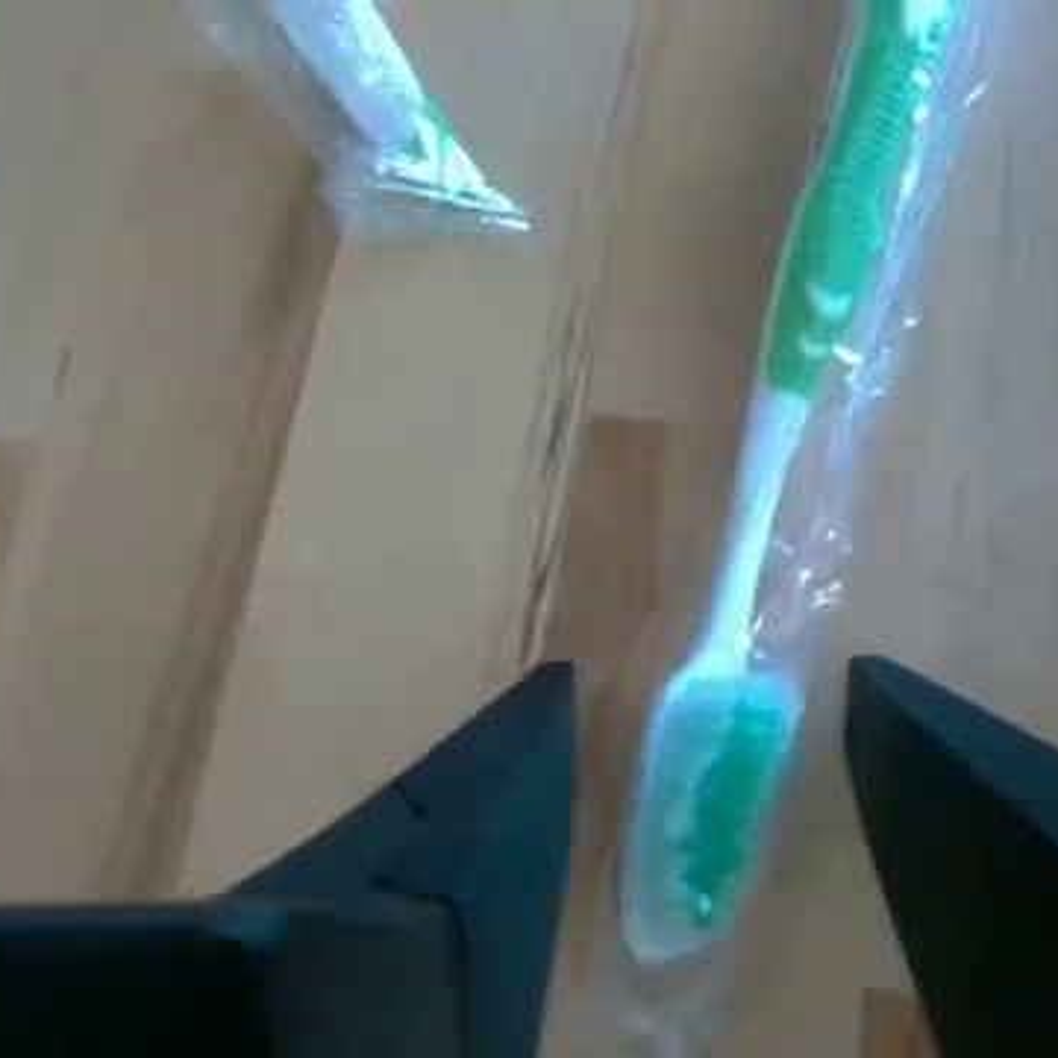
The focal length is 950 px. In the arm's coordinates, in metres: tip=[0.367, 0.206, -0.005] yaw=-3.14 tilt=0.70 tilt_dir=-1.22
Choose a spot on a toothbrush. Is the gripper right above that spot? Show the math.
Toothbrush: at (724, 721)
Spot straight below the gripper: (726, 688)
Gap right in the picture ≈ 0.001 m
Gap up in the picture ≈ -0.005 m
Picture right, in the arm's axes = (cos(yaw), sin(yaw)) = (cos(-3.14), sin(-3.14)) = (-1.000, -0.002)
Picture up, in the arm's axes = (-sin(yaw), cos(yaw)) = (0.002, -1.000)
Move = gap right * picture right + gap up * picture up = 0.001 * (-1.000, -0.002) + (-0.005) * (0.002, -1.000) = (-0.001, 0.005) m
Target = tip + move = (0.367, 0.206) + (-0.001, 0.005) = (0.366, 0.211) m
Distance to move = sqrt((-0.001)^2 + 0.005^2) = 0.005 m
Lined up (within 0.02 m)? 0.005 < 0.02, so yes
